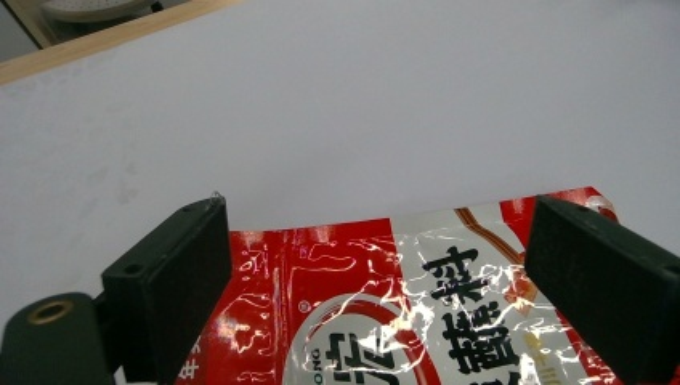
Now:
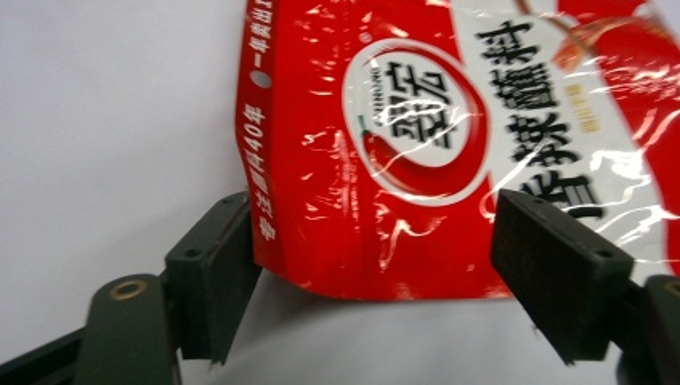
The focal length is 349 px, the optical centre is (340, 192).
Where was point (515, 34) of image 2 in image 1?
[463, 263]
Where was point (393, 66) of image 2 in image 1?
[335, 340]
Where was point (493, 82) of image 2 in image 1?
[444, 335]
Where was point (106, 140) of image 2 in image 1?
out of view
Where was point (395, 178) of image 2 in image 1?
out of view
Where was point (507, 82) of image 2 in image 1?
[460, 332]
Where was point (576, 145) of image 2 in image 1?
out of view
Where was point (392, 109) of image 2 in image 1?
out of view
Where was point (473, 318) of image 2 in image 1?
out of view
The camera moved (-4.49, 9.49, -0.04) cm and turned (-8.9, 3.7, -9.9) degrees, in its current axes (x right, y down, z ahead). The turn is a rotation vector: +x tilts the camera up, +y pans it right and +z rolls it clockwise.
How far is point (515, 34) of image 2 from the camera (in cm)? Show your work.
In image 1: (463, 263)
Lens distortion: small
Without the rotation = (463, 263) rotated by (8.9, -3.7, 9.9) degrees = (427, 224)
Parallax in y = 224 - 34 = 190 px
Pixels from centre = 224 - 192 = 32 px
Depth = (focal length × move down - pixels from centre × move ahead) / parallax = (349 × 9.49 - 32 × (-0.04)) / 190 = (3312.01 - (-1.28)) / 190 = 3313.29 / 190 = 17.4 cm
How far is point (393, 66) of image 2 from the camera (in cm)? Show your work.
In image 1: (335, 340)
Lens distortion: small
Without the rotation = (335, 340) rotated by (8.9, -3.7, 9.9) degrees = (294, 276)
Parallax in y = 276 - 66 = 210 px
Pixels from centre = 276 - 192 = 84 px
Depth = (focal length × move down - pixels from centre × move ahead) / parallax = (349 × 9.49 - 84 × (-0.04)) / 210 = (3312.01 - (-3.36)) / 210 = 3315.37 / 210 = 15.8 cm
